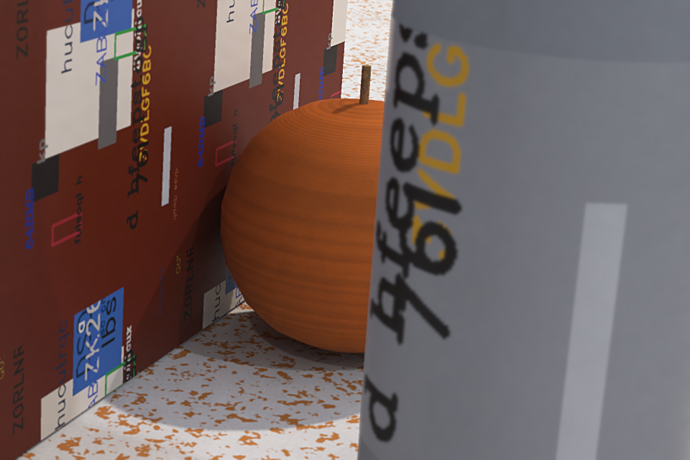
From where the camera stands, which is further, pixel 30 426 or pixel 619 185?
pixel 30 426

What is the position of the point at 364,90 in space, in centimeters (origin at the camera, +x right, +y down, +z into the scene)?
(0.5, -3.7, 42.4)

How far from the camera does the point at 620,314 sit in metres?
0.254

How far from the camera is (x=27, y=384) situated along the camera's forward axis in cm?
35.7

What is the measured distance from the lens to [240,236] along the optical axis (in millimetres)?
415

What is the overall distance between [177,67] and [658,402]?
18.0 centimetres

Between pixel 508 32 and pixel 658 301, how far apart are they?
5.0 cm

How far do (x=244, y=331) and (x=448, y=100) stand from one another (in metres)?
0.205

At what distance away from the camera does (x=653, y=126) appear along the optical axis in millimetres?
246

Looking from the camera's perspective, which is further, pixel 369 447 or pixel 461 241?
pixel 369 447

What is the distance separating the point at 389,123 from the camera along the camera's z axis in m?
0.267

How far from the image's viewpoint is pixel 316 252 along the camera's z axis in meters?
0.402

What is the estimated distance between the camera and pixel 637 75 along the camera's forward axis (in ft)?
0.796

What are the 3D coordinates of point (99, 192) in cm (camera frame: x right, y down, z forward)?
(-5.7, -0.9, 37.4)

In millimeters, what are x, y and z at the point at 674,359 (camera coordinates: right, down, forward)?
(54, 21, 263)

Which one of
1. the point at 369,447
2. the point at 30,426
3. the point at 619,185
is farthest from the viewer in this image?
the point at 30,426

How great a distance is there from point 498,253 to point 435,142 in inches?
0.80

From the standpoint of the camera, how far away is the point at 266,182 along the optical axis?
16.13 inches

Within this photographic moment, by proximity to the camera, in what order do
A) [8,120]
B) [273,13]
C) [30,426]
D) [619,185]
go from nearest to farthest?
[619,185] < [8,120] < [30,426] < [273,13]

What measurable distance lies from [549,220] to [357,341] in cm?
17.3

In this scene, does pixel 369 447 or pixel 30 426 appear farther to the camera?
pixel 30 426

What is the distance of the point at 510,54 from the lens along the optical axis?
0.800ft

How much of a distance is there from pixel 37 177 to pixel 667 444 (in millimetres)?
151
